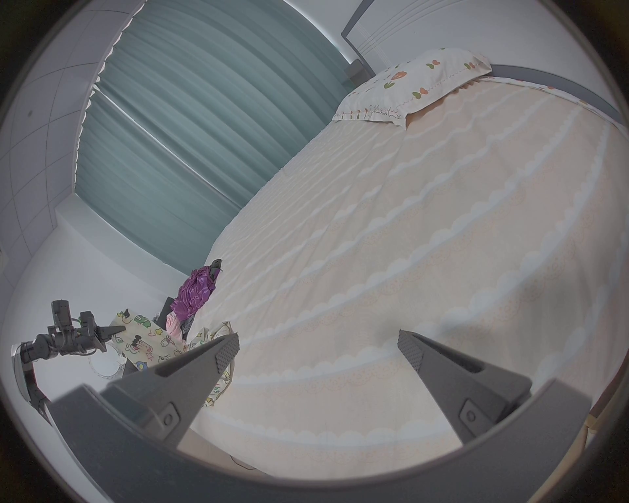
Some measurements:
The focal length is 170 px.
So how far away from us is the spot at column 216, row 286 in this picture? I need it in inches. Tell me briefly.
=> Depth: 26.1 in.
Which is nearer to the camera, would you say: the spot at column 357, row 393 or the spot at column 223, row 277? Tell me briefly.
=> The spot at column 357, row 393 is nearer.
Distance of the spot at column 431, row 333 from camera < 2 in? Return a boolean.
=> False
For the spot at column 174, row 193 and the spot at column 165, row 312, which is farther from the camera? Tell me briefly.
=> The spot at column 165, row 312 is further away.
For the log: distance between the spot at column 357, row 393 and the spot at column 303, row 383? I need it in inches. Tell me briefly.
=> 2.8 in or so.
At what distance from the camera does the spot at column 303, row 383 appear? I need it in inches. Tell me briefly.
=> About 6.7 in.
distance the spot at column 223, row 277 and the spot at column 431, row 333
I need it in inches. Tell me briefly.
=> The distance is about 27.4 in.
